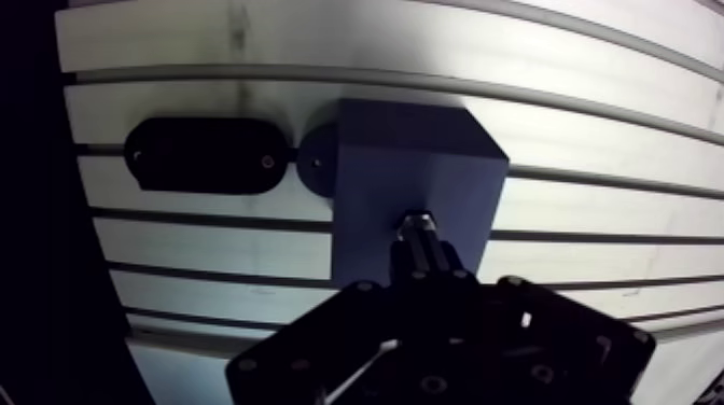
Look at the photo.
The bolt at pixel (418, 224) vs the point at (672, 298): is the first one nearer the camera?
Yes.
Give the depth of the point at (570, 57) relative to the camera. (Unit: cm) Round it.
Approx. 21cm.
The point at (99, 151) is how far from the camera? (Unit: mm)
Approx. 243mm.
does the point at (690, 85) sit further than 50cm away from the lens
No.
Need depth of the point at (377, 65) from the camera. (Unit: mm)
Approx. 215mm.
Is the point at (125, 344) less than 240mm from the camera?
No.
